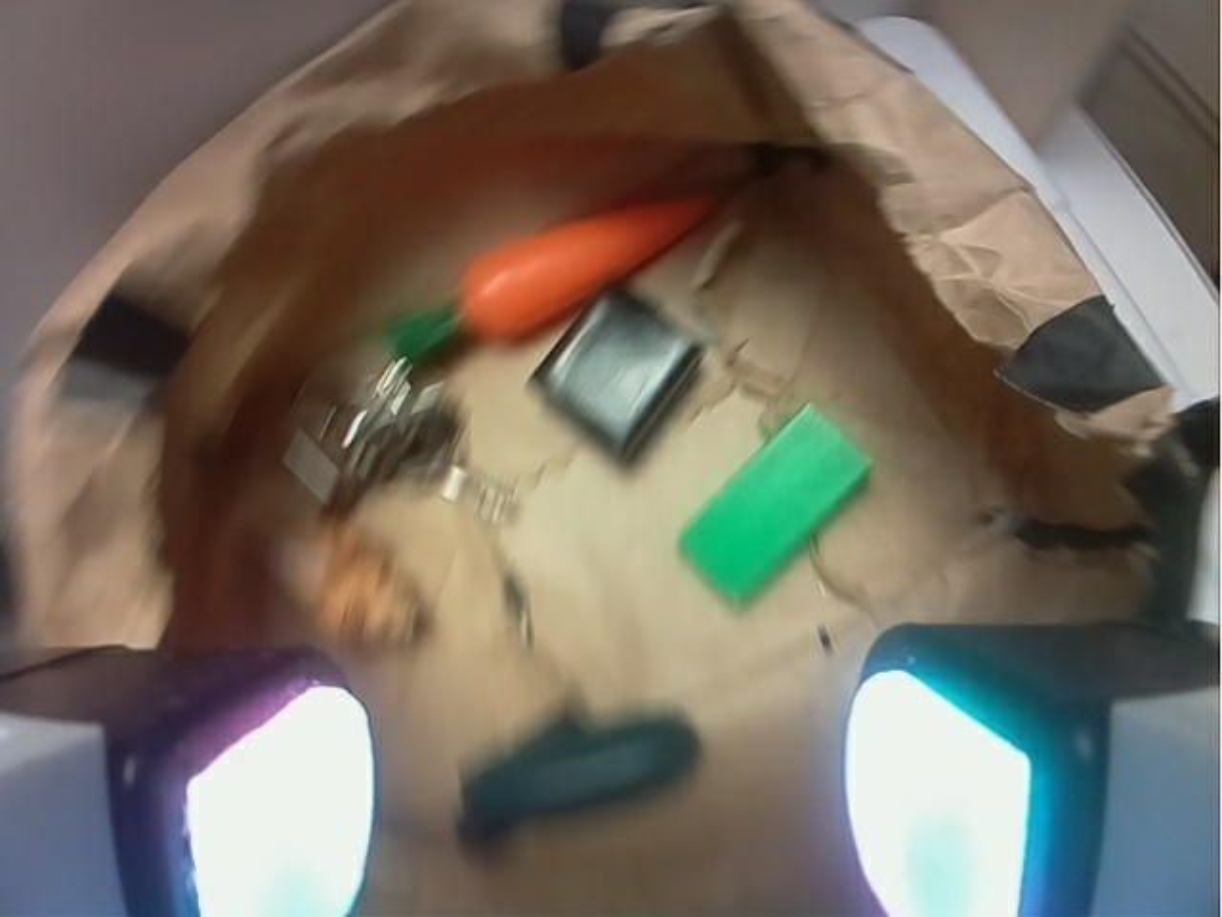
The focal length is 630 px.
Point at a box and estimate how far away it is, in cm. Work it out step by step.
Location: (615, 375)
Endpoints: (577, 427), (661, 313)
Apparent size = √((661 - 577)² + (427 - 313)²) = 142 px
Physical size ≈ 4.9 cm
Distance = focal length · physical size / apparent size = 630 · 4.9 / 142 = 21.7 cm
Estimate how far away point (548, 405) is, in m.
0.23
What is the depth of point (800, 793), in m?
0.19
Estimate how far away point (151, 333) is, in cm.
16.1
